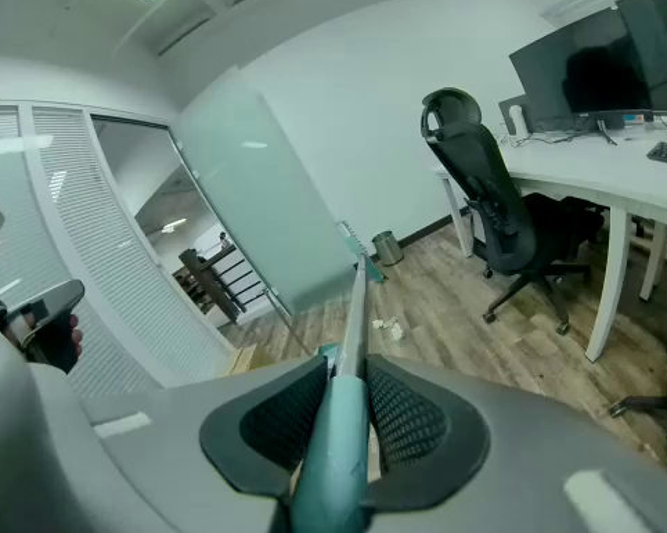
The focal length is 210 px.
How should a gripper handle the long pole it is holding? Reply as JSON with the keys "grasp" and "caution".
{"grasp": "Keep both jaws closed firmly around the teal grip", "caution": "Move slowly so the far end doesn't hit the glass door or the wall"}
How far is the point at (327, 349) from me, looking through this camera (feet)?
4.7
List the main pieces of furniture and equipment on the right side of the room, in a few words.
Office chair, white desk, monitors, keyboard
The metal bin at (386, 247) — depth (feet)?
6.4
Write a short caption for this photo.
Gripper holding a teal-handled pole in an office
